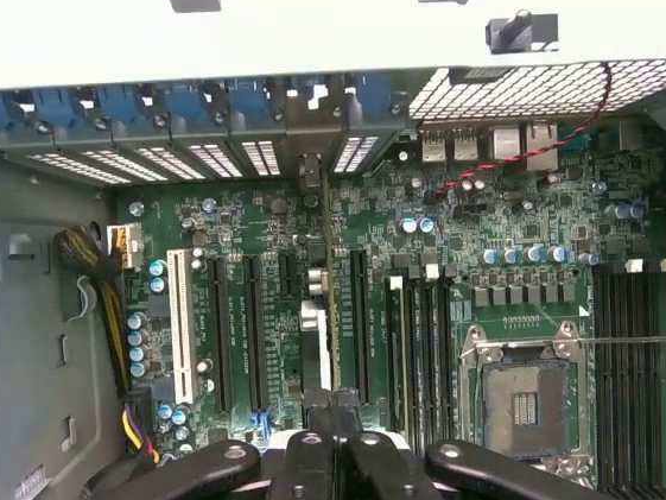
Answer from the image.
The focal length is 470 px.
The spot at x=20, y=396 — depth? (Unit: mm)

174 mm or so.

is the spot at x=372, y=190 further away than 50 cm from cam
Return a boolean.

false

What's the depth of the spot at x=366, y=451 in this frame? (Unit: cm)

Maybe 10.4 cm.

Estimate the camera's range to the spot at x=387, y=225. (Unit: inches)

Its depth is about 10.8 in.

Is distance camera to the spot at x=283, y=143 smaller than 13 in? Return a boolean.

true

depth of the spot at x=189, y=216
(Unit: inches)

The depth is 10.5 in.

